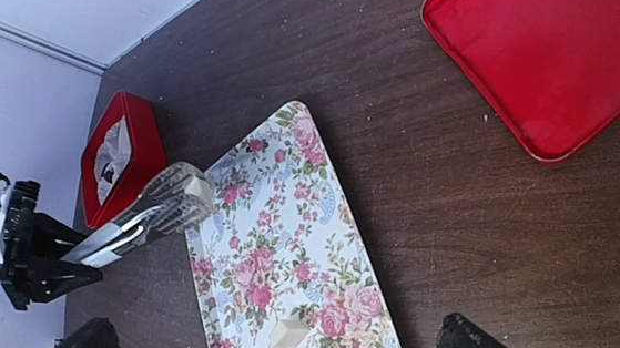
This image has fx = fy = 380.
After mirroring the image top-to-bottom, is the red lid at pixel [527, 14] on the right or left side? right
Would tapping the red lid from the right move it closer to the middle of the image? yes
